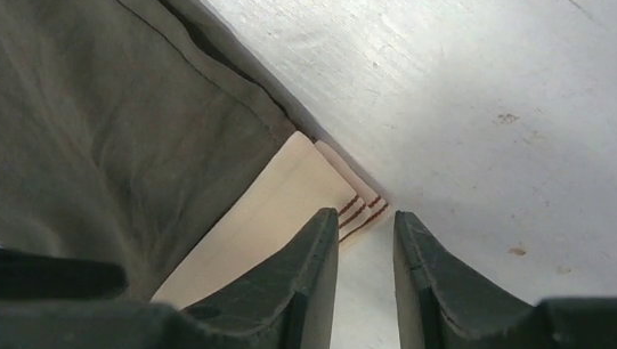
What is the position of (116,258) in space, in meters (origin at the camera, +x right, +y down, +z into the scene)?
(-0.082, 0.036, 0.227)

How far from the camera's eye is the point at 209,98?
173 mm

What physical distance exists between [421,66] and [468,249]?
6.4cm

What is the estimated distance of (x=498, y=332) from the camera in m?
0.041

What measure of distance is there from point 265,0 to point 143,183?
0.289 ft

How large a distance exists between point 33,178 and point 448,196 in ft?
0.595

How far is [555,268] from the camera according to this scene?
0.151m

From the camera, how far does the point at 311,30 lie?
0.497 feet

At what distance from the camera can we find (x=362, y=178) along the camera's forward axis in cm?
16.7

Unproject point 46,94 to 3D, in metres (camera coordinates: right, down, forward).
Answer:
(-0.100, -0.031, 0.203)

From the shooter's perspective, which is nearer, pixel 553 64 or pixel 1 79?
pixel 553 64

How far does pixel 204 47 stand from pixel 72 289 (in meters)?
0.087

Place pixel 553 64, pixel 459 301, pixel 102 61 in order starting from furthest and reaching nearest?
pixel 102 61, pixel 553 64, pixel 459 301

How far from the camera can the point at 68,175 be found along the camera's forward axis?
22.0cm

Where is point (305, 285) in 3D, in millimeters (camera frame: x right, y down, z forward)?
(0, 20, 91)

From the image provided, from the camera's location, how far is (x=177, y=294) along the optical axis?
0.225 m

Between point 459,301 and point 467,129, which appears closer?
point 459,301

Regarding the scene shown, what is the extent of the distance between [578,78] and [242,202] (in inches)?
4.73

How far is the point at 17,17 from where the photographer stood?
0.645 ft

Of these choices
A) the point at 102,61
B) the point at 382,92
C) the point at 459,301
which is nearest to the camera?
the point at 459,301

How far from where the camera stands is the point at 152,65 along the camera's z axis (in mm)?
178

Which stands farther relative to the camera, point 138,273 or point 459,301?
point 138,273

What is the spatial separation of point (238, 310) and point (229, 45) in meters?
0.110
